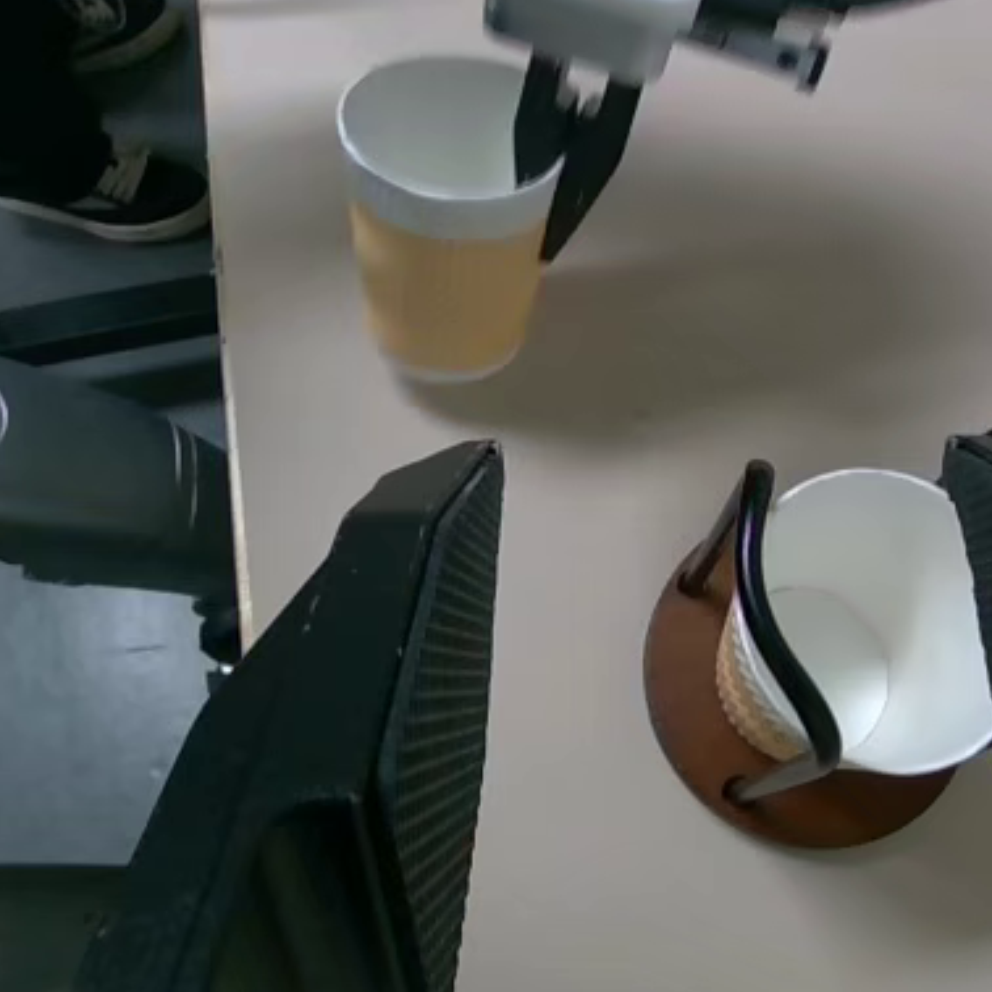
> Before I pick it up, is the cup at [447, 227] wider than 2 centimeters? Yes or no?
yes
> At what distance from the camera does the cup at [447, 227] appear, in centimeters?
28.3
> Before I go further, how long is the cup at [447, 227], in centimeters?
10.1
